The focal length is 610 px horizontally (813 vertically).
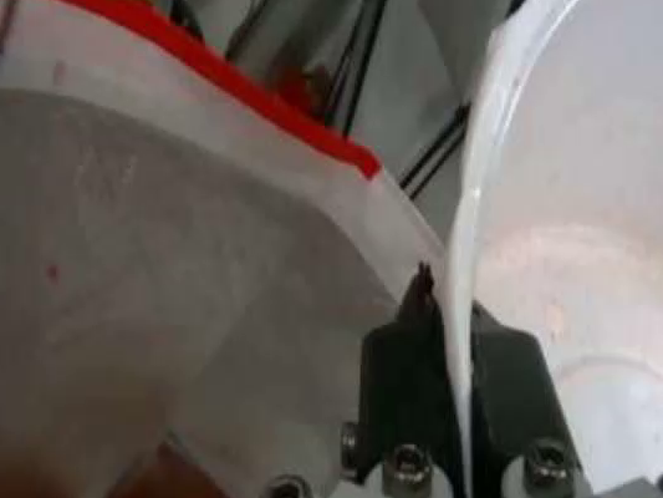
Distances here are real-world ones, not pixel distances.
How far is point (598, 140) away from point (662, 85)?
21mm

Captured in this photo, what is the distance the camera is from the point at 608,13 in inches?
6.02

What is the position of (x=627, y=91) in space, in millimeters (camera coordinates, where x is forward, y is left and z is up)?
(172, -86, 34)

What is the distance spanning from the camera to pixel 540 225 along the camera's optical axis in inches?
7.56

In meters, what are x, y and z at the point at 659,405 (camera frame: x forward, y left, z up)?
(0.190, -0.110, -0.039)

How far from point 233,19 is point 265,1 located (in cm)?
9.7

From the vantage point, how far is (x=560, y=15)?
139 millimetres

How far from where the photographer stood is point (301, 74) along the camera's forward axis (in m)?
2.593

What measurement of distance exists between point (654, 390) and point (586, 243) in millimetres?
44

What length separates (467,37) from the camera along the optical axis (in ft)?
4.885

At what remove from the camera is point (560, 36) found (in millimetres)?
148

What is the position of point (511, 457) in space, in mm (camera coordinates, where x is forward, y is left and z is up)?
(90, -28, -24)

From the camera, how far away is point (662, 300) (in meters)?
0.198

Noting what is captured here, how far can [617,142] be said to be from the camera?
0.182 meters

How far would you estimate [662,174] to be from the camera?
7.39 inches
